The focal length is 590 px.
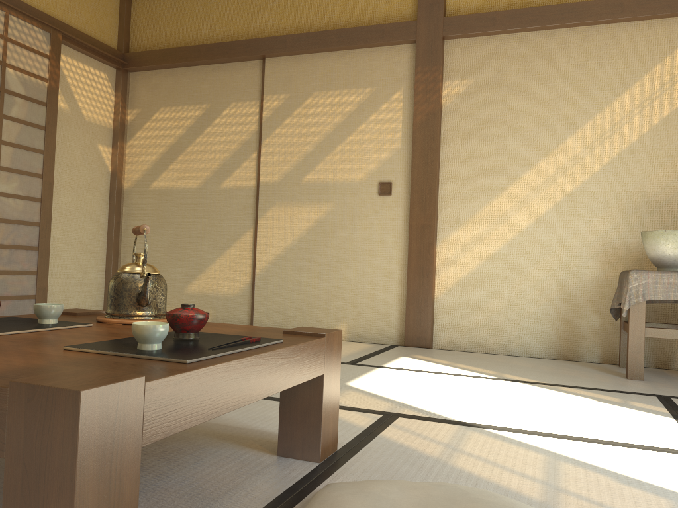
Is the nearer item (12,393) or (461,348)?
(12,393)

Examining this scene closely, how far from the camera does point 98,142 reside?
5048 millimetres

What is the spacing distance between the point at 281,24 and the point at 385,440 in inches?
151

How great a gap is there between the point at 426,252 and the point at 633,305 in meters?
1.42

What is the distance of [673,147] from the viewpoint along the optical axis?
12.2 ft

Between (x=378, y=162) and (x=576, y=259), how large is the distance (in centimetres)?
156

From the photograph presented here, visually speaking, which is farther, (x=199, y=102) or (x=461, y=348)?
(x=199, y=102)

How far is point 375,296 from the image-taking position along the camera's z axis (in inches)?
172

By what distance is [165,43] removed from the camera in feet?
16.8

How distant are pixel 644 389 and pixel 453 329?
1453mm

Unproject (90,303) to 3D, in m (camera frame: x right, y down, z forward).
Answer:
(-2.12, 0.42, 5.02)

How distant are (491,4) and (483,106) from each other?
0.72 meters

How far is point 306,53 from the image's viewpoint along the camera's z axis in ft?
15.2

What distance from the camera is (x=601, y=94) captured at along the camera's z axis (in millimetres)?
3870

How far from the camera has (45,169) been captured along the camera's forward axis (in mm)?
4407

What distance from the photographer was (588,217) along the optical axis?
12.7ft

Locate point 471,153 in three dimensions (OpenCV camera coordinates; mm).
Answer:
(934, -714, 4153)

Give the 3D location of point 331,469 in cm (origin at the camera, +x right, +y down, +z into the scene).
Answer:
(-2, 57, 154)

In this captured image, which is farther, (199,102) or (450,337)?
(199,102)

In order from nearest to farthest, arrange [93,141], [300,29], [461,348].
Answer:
[461,348] → [300,29] → [93,141]

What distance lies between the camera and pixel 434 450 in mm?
1742

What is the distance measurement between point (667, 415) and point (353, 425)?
51.4 inches

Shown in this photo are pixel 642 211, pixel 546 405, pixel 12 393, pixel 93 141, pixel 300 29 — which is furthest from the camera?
pixel 93 141
